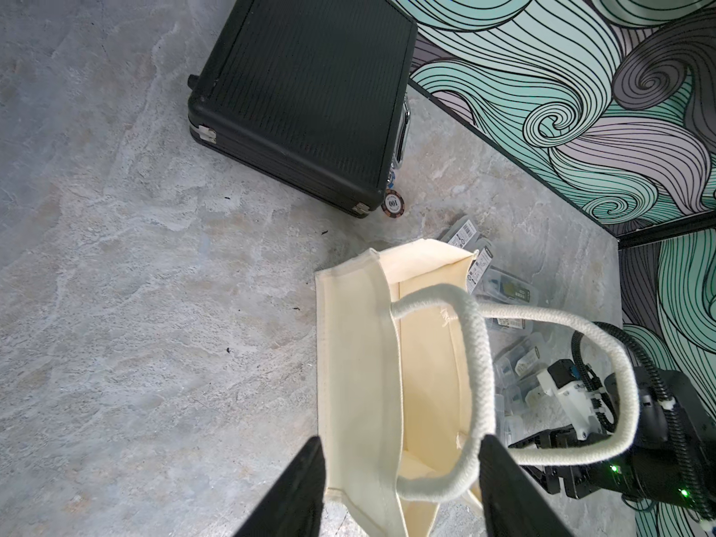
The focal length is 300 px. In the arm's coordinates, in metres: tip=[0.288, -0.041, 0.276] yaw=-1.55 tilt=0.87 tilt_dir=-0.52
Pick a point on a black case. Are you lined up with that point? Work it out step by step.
Black case: pixel (298, 105)
Where the gripper would land if it went straight down: (269, 382)
Error right in the image: about -0.006 m (as if seen from straight overhead; perspective puts the point's pixel right of the landing spot)
Error up in the image: about 0.279 m
Image right, in the arm's axes = (cos(yaw), sin(yaw)) = (cos(-1.55), sin(-1.55)) = (0.021, -1.000)
Image up, in the arm's axes = (-sin(yaw), cos(yaw)) = (1.000, 0.021)
Move = error right * image right + error up * image up = -0.006 * (0.021, -1.000) + 0.279 * (1.000, 0.021) = (0.279, 0.012) m
Target = tip + move = (0.288, -0.041) + (0.279, 0.012) = (0.567, -0.029) m
Length of the move = sqrt(0.279^2 + 0.012^2) = 0.279 m
Lined up (within 0.02 m)? 0.279 >= 0.02, so no
